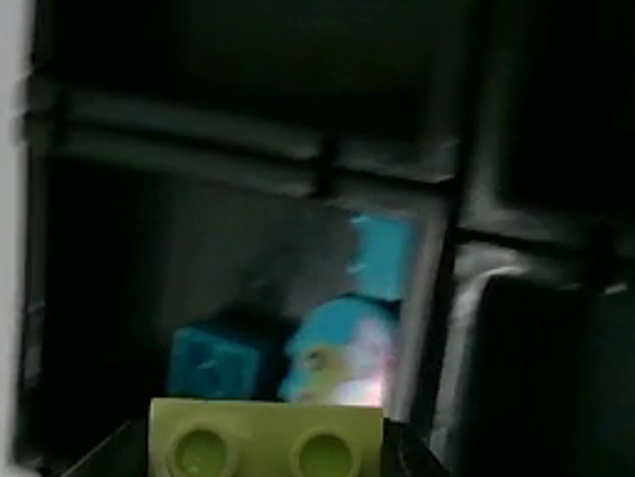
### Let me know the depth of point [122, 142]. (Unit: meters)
approx. 0.288 meters

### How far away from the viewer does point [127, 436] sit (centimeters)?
approx. 13.2 centimeters

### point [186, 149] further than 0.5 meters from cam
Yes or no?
no

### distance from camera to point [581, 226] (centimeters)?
approx. 23.5 centimeters

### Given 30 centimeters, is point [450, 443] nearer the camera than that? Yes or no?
yes

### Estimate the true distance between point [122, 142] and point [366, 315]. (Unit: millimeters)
approx. 92 millimeters

